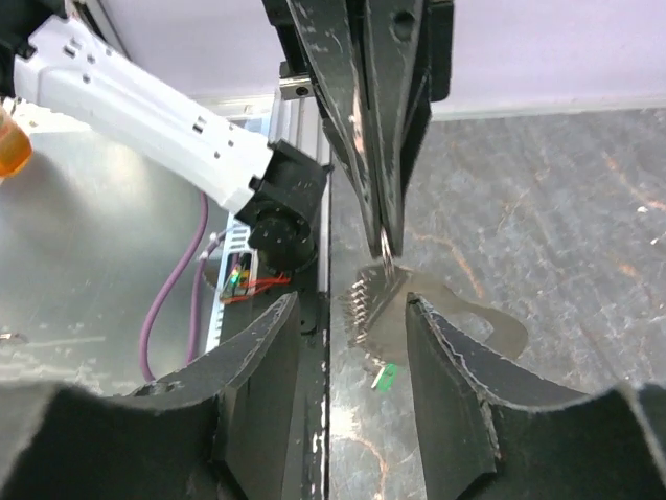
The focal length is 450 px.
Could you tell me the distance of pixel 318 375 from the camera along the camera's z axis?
454 mm

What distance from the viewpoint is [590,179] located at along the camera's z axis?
560 mm

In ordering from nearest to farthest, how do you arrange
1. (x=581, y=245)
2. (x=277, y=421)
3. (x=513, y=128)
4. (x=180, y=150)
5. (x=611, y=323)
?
1. (x=277, y=421)
2. (x=180, y=150)
3. (x=611, y=323)
4. (x=581, y=245)
5. (x=513, y=128)

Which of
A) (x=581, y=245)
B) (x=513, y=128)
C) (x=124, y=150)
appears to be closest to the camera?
(x=581, y=245)

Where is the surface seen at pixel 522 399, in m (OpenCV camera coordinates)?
(0.029, 0.023, 0.068)

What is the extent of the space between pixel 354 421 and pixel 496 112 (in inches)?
18.82

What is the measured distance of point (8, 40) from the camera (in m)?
0.326

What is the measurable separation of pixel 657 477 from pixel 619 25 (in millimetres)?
763

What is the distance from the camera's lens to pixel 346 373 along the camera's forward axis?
45.3cm

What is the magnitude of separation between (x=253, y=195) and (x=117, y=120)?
121mm

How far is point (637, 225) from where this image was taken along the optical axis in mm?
514

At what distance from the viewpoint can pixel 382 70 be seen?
0.153 meters

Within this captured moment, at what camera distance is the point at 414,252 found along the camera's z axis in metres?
0.526

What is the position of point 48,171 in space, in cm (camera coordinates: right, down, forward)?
(-40.3, -11.2, 66.2)

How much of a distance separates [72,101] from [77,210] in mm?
293

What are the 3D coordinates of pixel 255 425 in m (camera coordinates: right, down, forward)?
(-0.014, 0.032, 0.082)

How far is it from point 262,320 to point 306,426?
0.341m

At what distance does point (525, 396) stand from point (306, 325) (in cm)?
41.8

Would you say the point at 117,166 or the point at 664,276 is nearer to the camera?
the point at 664,276

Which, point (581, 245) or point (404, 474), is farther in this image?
point (581, 245)

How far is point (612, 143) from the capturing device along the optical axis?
0.589m

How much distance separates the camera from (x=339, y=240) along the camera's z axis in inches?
21.55

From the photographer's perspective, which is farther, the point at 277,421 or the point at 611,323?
the point at 611,323
